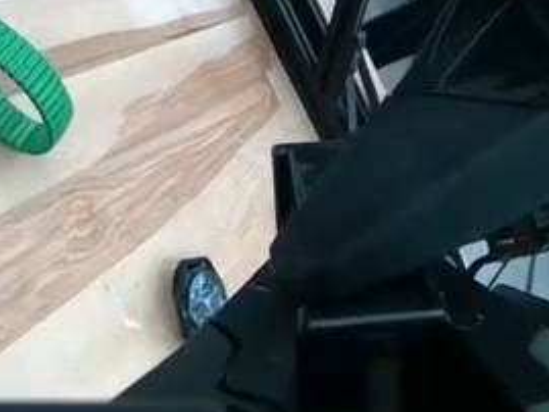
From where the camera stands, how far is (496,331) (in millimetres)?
75

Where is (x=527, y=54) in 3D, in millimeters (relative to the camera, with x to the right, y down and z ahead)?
(38, -23, 97)

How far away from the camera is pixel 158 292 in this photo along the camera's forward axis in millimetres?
335

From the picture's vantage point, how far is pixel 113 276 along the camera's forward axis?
0.315m

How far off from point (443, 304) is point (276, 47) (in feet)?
1.472

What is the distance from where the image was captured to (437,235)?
0.270ft

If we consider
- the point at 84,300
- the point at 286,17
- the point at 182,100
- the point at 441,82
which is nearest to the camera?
the point at 441,82

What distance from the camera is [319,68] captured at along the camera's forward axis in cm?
50.5

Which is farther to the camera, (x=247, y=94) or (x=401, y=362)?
(x=247, y=94)

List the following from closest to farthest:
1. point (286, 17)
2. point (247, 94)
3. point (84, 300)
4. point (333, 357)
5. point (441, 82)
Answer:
point (333, 357) < point (441, 82) < point (84, 300) < point (247, 94) < point (286, 17)

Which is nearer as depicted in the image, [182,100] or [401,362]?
[401,362]

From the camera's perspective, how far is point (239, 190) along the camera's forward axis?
417 mm

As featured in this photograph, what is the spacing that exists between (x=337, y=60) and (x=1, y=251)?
30.3cm

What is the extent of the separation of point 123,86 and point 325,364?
306 millimetres

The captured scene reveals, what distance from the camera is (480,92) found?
9.3cm

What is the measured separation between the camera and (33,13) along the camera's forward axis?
32.0cm

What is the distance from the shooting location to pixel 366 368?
7.6cm

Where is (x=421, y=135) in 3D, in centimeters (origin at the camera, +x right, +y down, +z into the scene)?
(2.0, -1.0, 8.9)

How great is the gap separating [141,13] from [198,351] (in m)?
0.350

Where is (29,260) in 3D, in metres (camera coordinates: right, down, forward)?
(-0.102, 0.022, 0.281)

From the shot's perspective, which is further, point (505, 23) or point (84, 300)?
point (84, 300)

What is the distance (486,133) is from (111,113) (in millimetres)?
285
